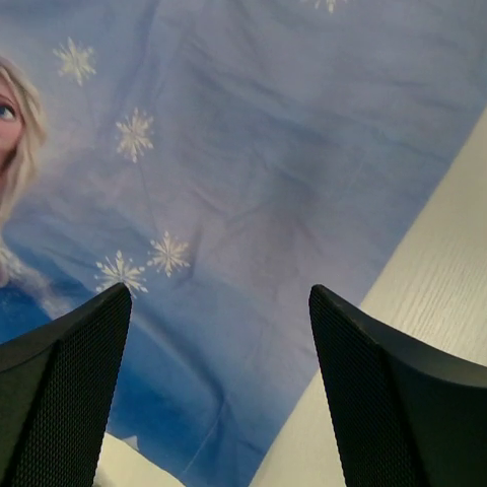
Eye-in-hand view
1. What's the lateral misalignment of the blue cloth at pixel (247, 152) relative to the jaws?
1.8cm to the right
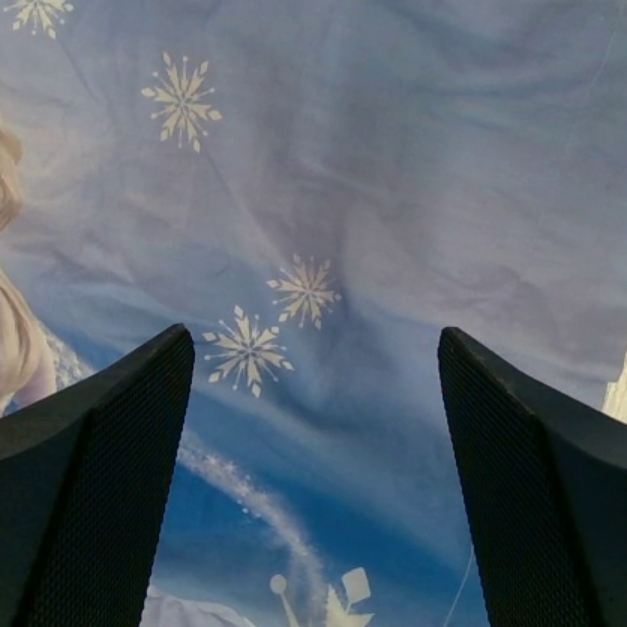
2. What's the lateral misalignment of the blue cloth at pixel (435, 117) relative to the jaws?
4.9cm to the right
